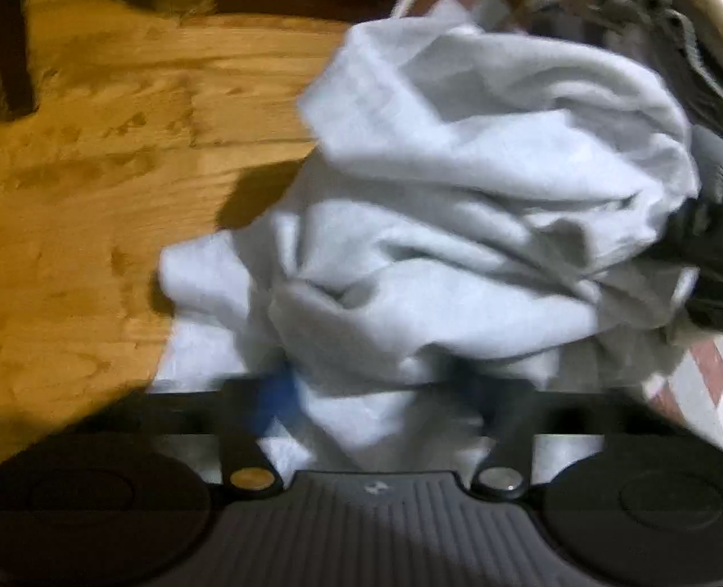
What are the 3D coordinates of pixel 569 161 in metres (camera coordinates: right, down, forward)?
(0.065, -0.040, 0.116)

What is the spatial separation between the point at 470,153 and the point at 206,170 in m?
0.146

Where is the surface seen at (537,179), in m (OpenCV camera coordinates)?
(0.051, -0.033, 0.113)

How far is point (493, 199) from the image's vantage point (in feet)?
0.396

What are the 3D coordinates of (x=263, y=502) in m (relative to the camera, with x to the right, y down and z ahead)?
(-0.015, 0.033, 0.060)

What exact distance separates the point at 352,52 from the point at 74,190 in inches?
5.83

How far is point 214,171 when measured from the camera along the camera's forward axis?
0.205 meters

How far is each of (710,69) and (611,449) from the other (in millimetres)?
281

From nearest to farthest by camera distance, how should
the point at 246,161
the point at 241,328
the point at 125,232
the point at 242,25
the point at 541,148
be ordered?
the point at 541,148 < the point at 241,328 < the point at 125,232 < the point at 246,161 < the point at 242,25

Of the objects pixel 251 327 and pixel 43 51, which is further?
pixel 43 51

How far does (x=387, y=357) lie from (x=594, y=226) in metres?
0.070

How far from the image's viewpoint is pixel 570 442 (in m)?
0.069

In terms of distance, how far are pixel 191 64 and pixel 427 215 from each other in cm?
21.2

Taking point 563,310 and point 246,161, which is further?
point 246,161

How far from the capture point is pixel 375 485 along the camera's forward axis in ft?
0.210

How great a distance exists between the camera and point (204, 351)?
14.9 centimetres

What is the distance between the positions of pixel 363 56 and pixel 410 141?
0.039 meters

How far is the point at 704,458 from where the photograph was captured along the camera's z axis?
0.178 feet

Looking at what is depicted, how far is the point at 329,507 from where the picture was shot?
5.9 centimetres

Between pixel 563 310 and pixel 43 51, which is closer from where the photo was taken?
pixel 563 310

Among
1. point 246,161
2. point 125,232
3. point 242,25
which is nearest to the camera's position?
point 125,232

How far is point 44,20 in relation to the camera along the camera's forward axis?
202 millimetres

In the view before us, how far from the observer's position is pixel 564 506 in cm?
5.4
